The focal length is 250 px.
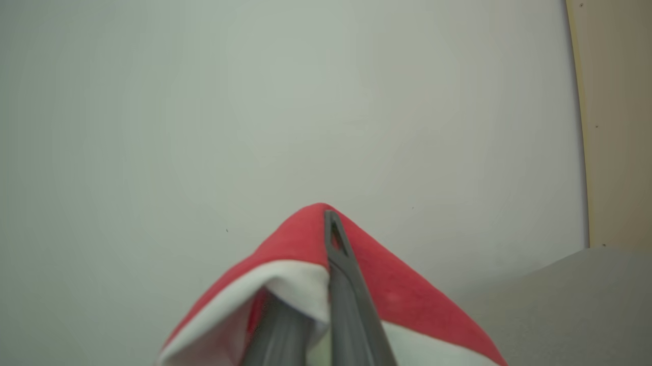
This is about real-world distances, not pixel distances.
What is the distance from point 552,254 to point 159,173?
4.362ft

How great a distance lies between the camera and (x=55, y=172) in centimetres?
54.7

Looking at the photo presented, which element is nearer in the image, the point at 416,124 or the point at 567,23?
the point at 416,124

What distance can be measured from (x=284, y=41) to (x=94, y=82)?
18.28 inches

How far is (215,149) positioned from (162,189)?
0.524ft

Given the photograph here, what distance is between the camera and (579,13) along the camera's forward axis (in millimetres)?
828

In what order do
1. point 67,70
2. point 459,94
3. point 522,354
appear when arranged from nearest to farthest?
point 522,354 → point 67,70 → point 459,94

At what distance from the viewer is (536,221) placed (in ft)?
2.88

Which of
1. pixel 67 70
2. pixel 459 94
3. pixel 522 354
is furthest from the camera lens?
pixel 459 94

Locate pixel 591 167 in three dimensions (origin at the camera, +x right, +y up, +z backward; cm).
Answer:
(101.7, 13.4, -89.6)

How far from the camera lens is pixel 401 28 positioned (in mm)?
732

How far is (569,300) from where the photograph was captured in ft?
1.50

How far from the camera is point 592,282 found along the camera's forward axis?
49.3 cm

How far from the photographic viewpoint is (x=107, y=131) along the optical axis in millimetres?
570

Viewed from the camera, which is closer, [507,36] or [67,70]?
[67,70]

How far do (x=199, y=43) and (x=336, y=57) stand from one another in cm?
35.3

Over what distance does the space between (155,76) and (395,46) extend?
2.148 feet

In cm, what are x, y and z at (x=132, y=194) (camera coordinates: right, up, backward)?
(-46.2, 2.0, -59.0)

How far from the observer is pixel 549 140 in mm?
878

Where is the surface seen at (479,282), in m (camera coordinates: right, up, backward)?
(0.525, -0.274, -0.831)

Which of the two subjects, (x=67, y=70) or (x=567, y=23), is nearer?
(x=67, y=70)

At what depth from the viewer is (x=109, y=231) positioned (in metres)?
0.58

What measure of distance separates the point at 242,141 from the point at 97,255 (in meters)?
0.44
